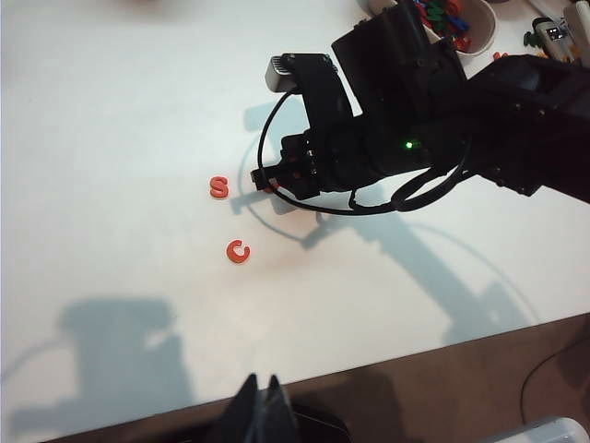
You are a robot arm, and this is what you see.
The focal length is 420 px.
> ok so point [543, 229] and point [84, 370], which one is further away from the camera in this shot
My answer is point [543, 229].
> Quick one: point [286, 42] or point [311, 65], which is farther out from the camera?
Point [286, 42], by depth.
> Range to point [230, 39]?
The camera is 51.9 cm from point [230, 39].
